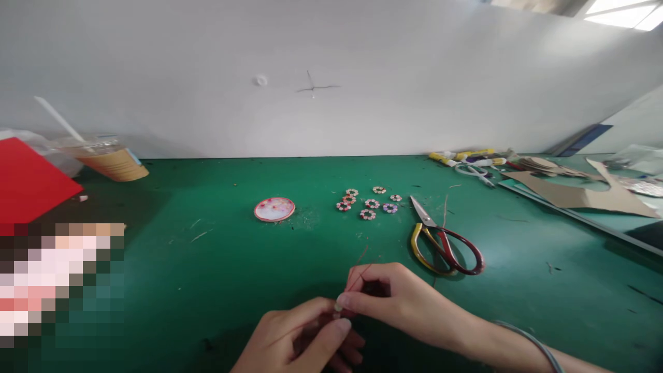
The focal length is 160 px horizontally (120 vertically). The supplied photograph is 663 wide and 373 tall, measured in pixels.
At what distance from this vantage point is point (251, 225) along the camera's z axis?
28.7 cm

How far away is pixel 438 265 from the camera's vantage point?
0.236m

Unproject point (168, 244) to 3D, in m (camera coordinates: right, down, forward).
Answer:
(-0.251, 0.119, 0.249)

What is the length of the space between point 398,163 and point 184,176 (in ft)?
2.031

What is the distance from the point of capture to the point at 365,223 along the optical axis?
302 millimetres

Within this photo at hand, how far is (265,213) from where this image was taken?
30.6 centimetres

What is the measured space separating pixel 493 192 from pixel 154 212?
30.12 inches

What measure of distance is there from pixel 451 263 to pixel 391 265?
13.5 centimetres

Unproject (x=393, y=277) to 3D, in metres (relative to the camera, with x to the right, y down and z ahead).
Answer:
(0.062, 0.116, 0.155)

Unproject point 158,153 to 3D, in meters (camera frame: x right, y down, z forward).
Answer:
(-0.479, -0.123, 0.446)

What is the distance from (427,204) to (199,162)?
0.632 m

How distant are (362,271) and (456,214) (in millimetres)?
294

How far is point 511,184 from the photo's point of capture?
0.447m

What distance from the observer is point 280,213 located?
1.010ft

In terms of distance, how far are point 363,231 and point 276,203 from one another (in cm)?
18.5

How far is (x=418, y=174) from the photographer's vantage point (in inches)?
18.77

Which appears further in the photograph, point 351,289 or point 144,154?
point 144,154

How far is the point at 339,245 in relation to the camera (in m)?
0.260

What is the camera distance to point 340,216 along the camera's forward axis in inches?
12.33
